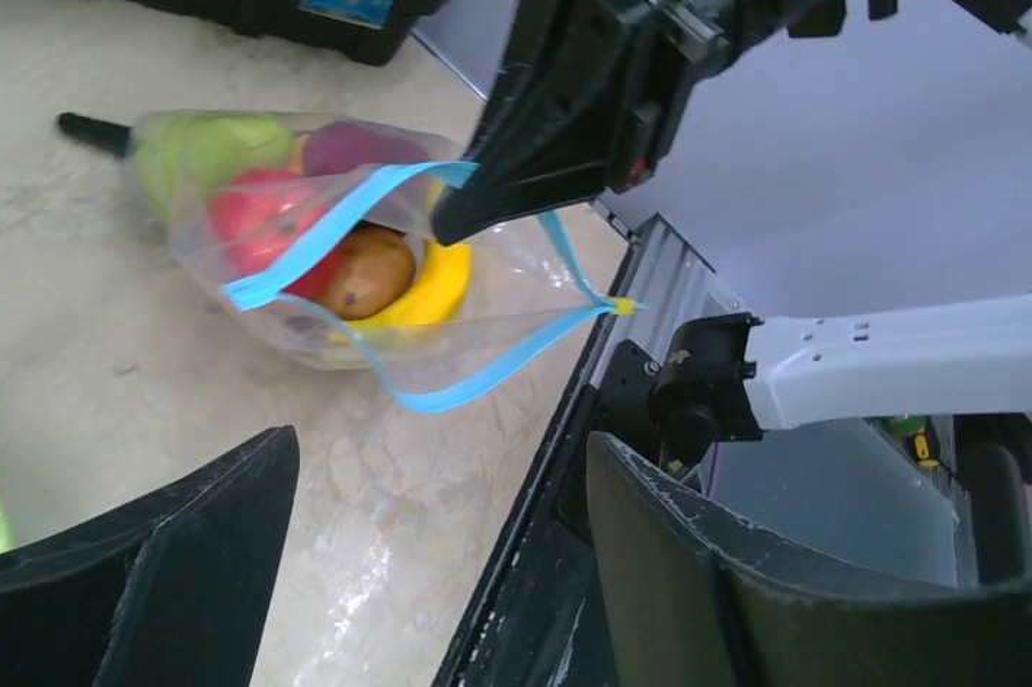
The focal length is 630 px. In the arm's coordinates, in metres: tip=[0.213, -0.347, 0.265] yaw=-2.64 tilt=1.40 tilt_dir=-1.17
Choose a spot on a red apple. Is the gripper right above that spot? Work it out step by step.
Red apple: pixel (268, 191)
Where the gripper would land: (226, 593)
Error right in the picture ≈ -0.037 m (as if seen from straight overhead; perspective puts the point's pixel right of the landing spot)
Error up in the picture ≈ 0.176 m
Picture right, in the arm's axes = (cos(yaw), sin(yaw)) = (cos(-2.64), sin(-2.64)) = (-0.877, -0.481)
Picture up, in the arm's axes = (-sin(yaw), cos(yaw)) = (0.481, -0.877)
Move = error right * picture right + error up * picture up = -0.037 * (-0.877, -0.481) + 0.176 * (0.481, -0.877) = (0.117, -0.137) m
Goal = tip + move = (0.213, -0.347) + (0.117, -0.137) = (0.330, -0.484) m
Length of the move = sqrt(0.117^2 + (-0.137)^2) = 0.180 m
Lined up (within 0.02 m)? 0.180 >= 0.02, so no
